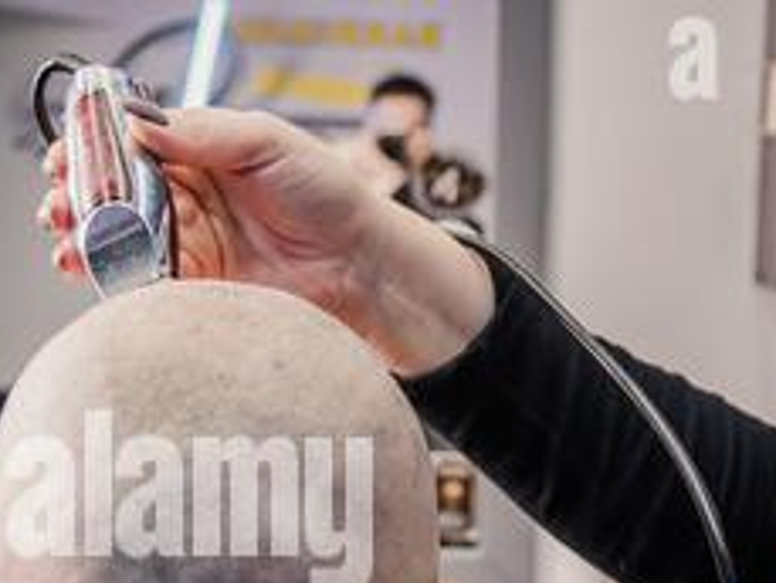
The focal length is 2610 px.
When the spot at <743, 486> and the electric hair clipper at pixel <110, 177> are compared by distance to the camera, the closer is the electric hair clipper at pixel <110, 177>.
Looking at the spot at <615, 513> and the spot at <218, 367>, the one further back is the spot at <615, 513>.
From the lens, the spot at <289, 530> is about 114 cm away.
